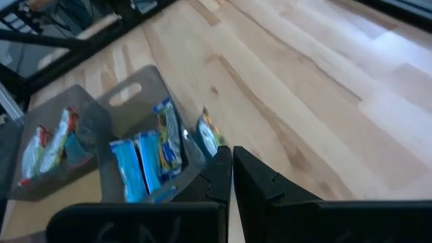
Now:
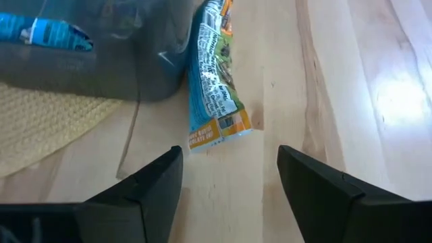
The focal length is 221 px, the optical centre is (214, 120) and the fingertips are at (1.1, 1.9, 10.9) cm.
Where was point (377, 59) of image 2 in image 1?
[294, 79]
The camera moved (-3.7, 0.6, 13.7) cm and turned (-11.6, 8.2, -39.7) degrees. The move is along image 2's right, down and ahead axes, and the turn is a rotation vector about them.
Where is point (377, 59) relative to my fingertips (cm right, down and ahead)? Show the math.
In image 1: (294, 79)
Lens distortion: small
Without the rotation = (294, 79) rotated by (11.6, -8.2, 39.7) degrees = (286, 88)
Shift in x = 286 − 377 = -91 px
Pixels from centre = 286 − 214 = 72 px
Depth = (focal length × move right − pixels from centre × move ahead) ÷ shift = (221 × (-3.7) − 72 × 13.7) ÷ (-91) = (-817.7 − 986.4) ÷ (-91) = -1804.1 ÷ (-91) = 19.8 cm
Right of the camera ≈ 14.8 cm
Down from the camera ≈ -5.5 cm
From the fingertips = (right, down, depth) − fingertips = (14.8, -5.5, 19.8) − (1.1, 1.9, 10.9) = (13.7, -7.4, 8.9) cm
If I closed now, would that point be between the fingertips? no
